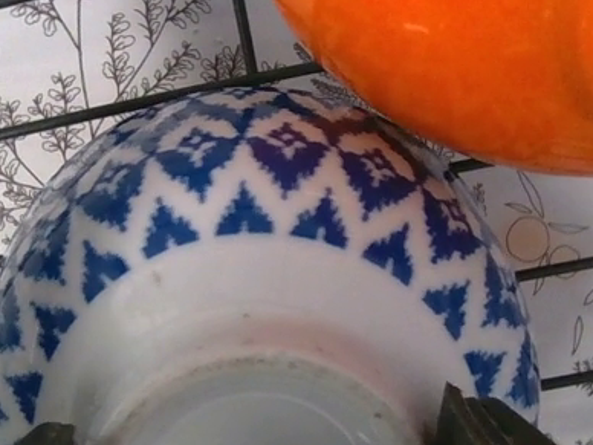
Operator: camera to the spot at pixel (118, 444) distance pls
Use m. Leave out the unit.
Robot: 0.081
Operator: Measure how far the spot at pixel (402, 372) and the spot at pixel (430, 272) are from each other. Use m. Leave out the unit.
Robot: 0.017
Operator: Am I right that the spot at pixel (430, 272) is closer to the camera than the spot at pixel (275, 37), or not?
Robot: yes
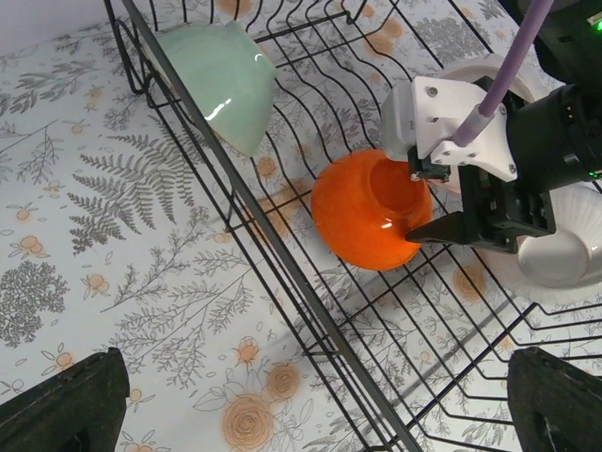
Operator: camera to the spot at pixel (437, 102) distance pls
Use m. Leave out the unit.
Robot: 0.227
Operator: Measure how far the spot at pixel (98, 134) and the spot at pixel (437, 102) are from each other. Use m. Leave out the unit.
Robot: 0.296
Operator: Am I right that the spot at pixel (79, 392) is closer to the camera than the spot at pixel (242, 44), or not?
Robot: yes
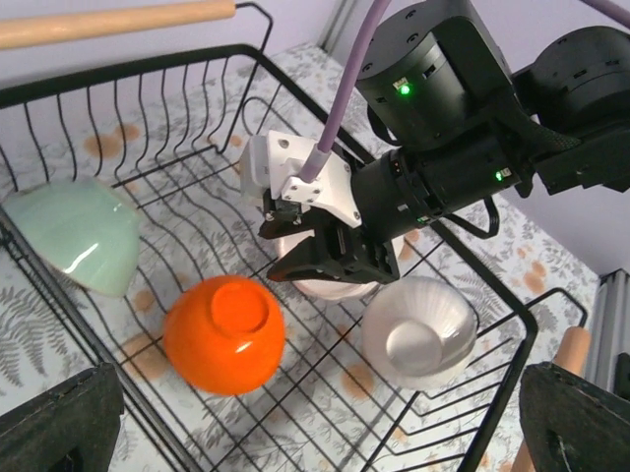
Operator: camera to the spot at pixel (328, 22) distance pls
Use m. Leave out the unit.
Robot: 0.837
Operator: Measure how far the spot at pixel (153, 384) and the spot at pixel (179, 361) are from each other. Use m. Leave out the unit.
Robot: 0.049
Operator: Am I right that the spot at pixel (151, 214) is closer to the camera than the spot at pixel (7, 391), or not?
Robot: no
